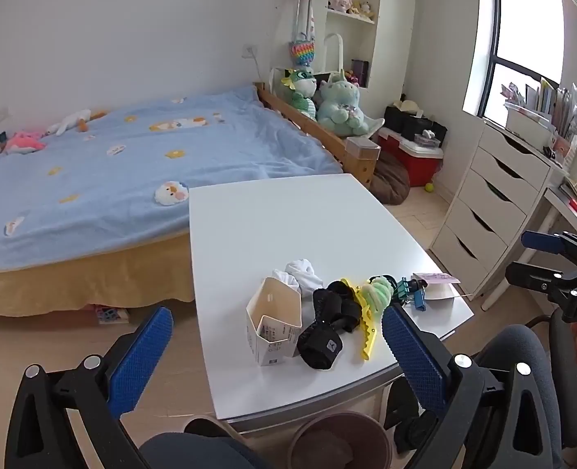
extra depth of the spot at pixel (316, 55) over the spot at pixel (229, 174) (meters): 0.609
the spot at pixel (444, 57) camera distance (meters): 1.164
the spot at pixel (332, 279) depth (from camera) (meters): 0.312
depth at the spot at pixel (211, 348) (meters): 0.226
the spot at pixel (64, 271) distance from lens (meters): 0.440
point-to-point distance the spot at pixel (332, 279)–the spot at pixel (211, 348) (meters): 0.168
the spot at pixel (461, 210) distance from lens (meters): 0.906
